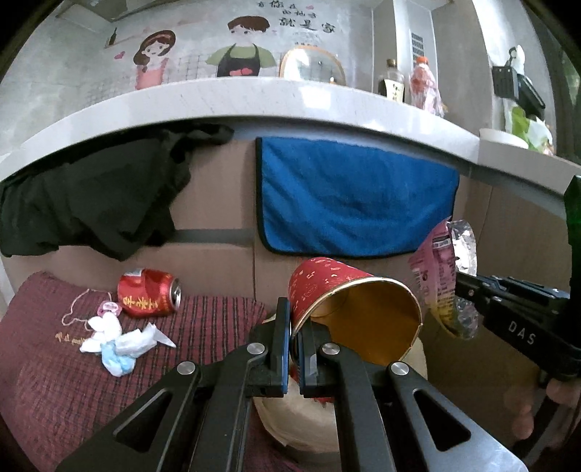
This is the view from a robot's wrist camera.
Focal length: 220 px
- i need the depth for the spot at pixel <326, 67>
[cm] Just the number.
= 62.3
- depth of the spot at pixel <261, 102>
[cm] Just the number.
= 22.5
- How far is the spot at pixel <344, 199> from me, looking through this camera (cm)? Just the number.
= 30.4
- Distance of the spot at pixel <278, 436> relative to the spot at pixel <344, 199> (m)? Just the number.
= 0.327
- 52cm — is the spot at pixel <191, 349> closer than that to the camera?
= yes
